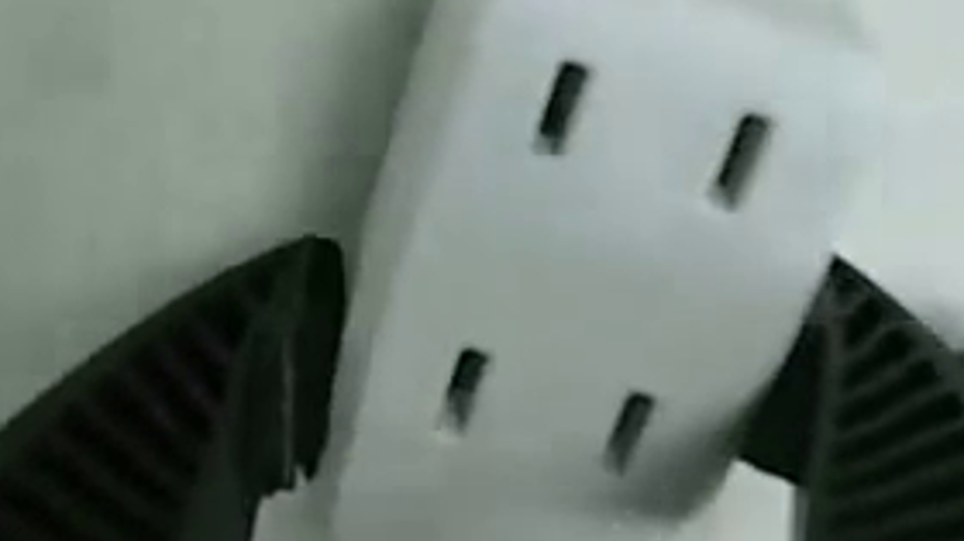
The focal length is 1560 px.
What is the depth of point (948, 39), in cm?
12.0
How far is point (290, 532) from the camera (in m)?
0.15
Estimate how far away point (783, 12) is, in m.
0.11
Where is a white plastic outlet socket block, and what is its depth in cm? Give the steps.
Position in the image: (628, 149)
Opposite edges: (377, 199), (794, 331)
Span in pixels = √((794 − 377)² + (331 − 199)²) = 437 px
True span ≈ 3.2 cm
Depth = focal length × true span ÷ span in pixels = 1560 × 3.2 ÷ 437 = 11.4 cm
